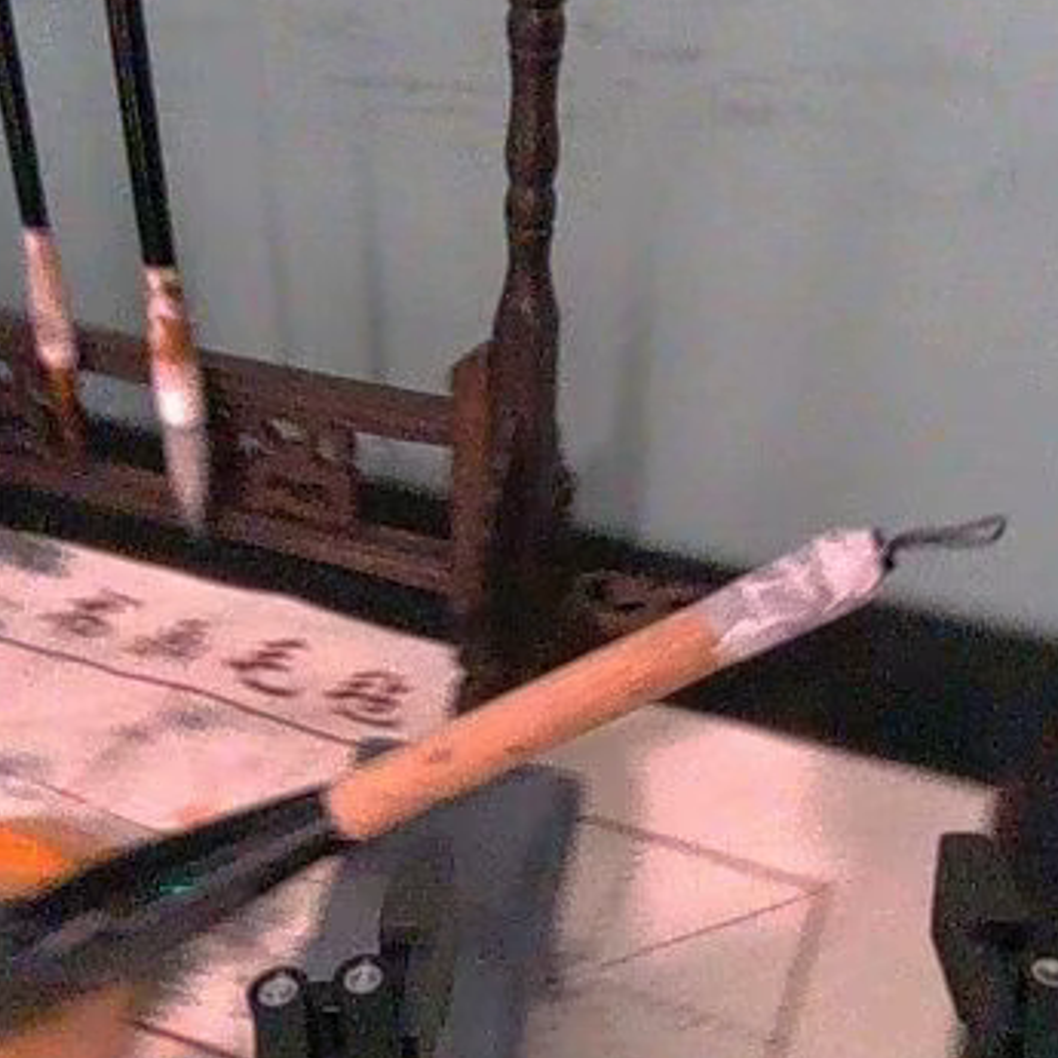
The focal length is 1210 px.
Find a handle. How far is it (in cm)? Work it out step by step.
Pixel: (823, 581)
Opposite edges: (334, 824), (883, 549)
Size in the image = √((883 − 334)² + (824 − 549)²) = 614 px
Actual size ≈ 11.7 cm
Depth = focal length × actual size / size in the image = 1210 × 11.7 / 614 = 23.1 cm
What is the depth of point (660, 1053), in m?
0.276
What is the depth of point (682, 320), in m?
0.427
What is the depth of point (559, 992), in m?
0.289
